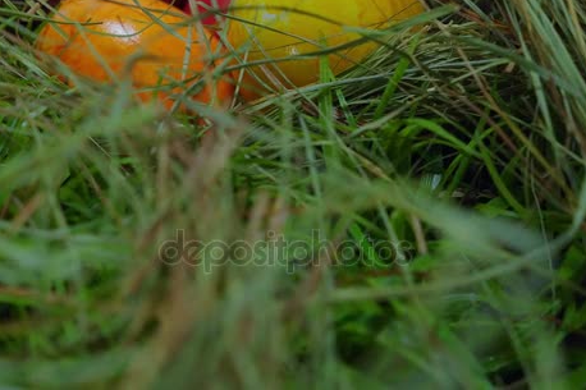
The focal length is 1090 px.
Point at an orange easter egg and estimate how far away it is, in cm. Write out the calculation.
Pixel: (136, 46)
Opposite edges: (51, 18), (230, 85)
Size in the image = √((230 − 51)² + (85 − 18)²) = 191 px
True size ≈ 5.5 cm
Distance from the camera = focal length × true size ÷ size in the image = 1090 × 5.5 ÷ 191 = 31.4 cm
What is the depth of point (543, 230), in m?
0.26
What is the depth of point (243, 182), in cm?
26.6
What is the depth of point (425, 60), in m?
0.31
